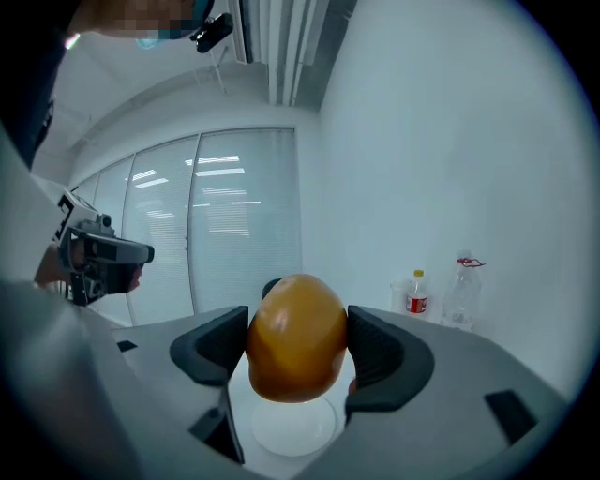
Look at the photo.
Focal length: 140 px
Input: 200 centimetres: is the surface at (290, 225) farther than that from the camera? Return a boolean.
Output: False
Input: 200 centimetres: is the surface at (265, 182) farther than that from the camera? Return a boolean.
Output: False
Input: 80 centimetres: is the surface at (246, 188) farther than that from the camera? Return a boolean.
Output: True
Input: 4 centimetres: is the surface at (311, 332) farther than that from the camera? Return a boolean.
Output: True
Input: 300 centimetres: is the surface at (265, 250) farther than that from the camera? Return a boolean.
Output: False
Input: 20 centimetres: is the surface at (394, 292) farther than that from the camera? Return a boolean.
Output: True
